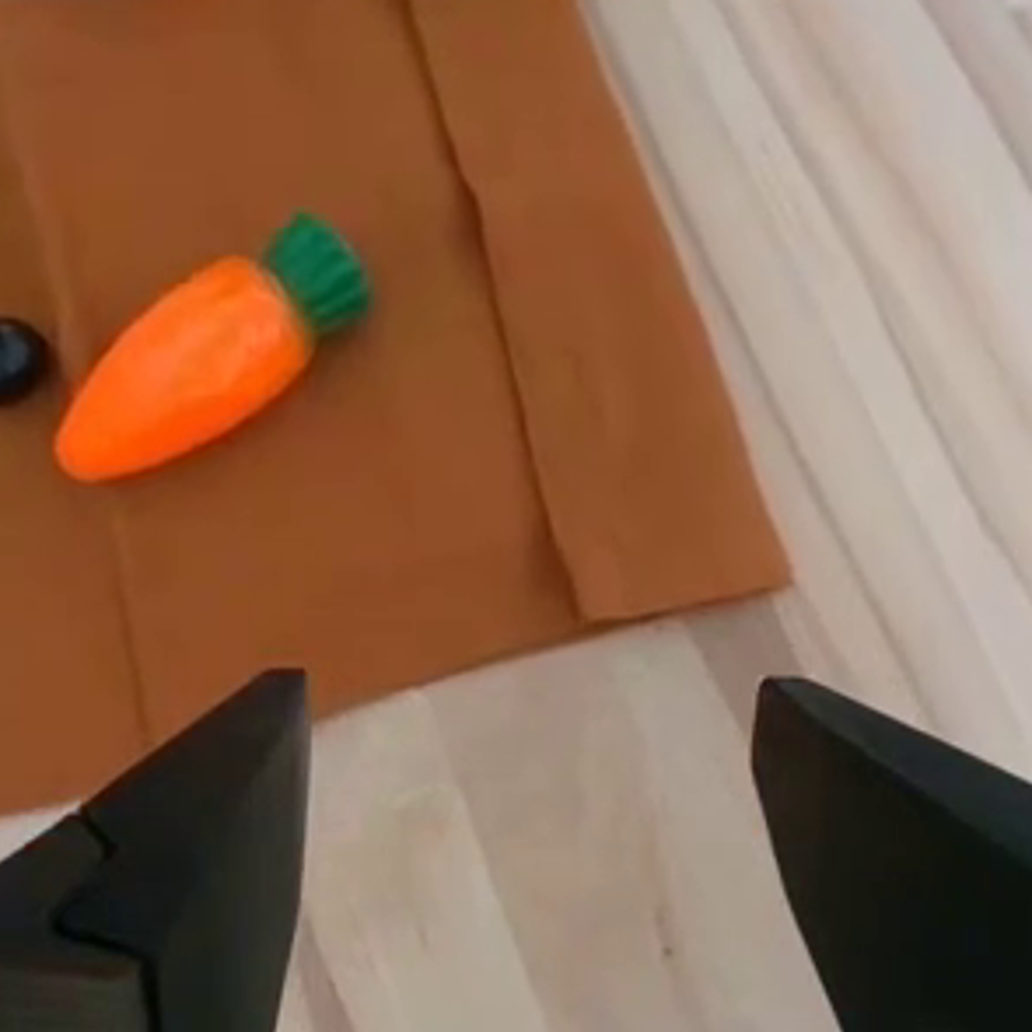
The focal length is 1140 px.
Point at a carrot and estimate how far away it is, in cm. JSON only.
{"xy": [218, 348], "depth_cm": 29.1}
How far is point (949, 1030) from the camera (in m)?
0.08
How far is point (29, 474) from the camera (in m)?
0.31
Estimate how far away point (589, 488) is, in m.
0.30
